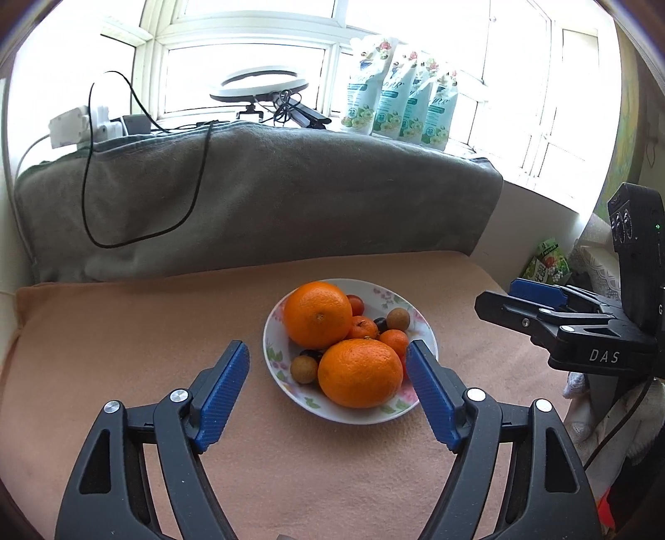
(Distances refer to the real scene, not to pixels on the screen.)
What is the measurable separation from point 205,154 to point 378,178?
214 mm

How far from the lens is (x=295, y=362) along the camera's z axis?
0.688ft

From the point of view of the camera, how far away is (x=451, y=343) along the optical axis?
288mm

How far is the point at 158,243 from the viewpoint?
259 millimetres

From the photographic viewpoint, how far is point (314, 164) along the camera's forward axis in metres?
0.271

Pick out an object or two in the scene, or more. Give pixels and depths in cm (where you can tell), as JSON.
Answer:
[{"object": "window", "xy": [258, 54]}, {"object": "floral plate", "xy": [278, 369], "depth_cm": 21.2}, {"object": "oranges", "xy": [317, 313], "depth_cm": 20.6}]

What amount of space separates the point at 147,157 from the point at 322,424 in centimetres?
31.9

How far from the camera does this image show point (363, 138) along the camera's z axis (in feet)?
0.945

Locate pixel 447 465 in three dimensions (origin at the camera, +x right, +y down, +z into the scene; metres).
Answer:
(0.108, 0.171, 0.165)

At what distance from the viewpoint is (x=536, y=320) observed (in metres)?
0.102

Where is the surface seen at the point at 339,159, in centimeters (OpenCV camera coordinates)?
(1.4, -13.8, 27.9)

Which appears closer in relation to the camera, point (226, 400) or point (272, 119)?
point (226, 400)

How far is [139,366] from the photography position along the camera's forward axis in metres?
0.203

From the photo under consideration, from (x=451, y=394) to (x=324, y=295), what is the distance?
149 millimetres

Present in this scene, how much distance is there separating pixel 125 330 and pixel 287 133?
0.986 ft

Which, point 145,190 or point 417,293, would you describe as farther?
point 417,293

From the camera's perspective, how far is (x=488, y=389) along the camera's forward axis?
0.759 ft

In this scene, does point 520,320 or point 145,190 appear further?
point 145,190
